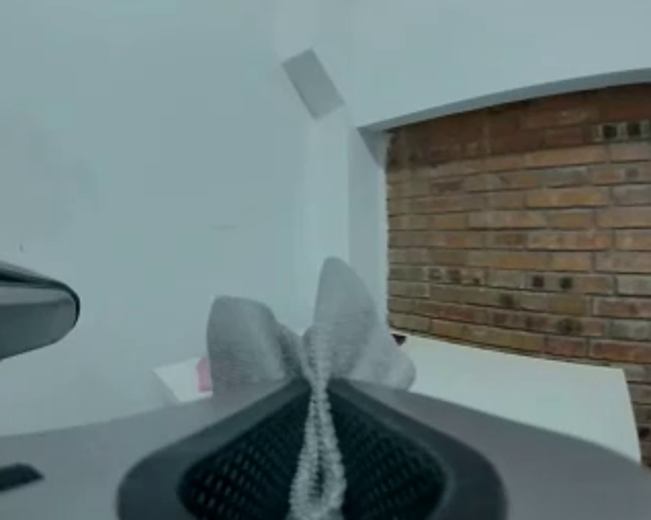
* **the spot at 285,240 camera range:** 99.8 cm
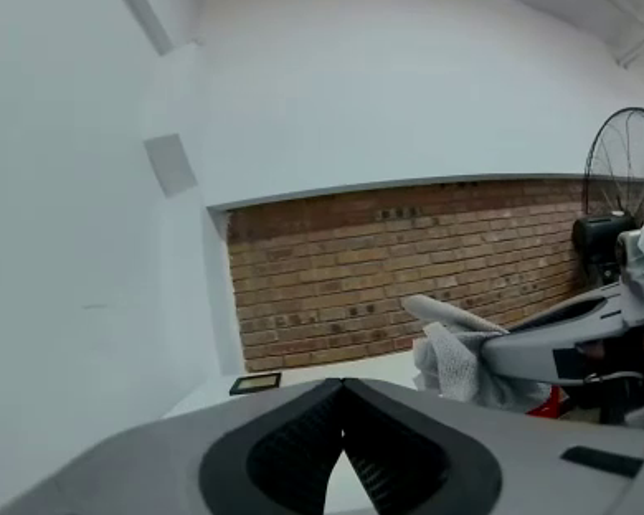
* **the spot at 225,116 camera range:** 99.8 cm
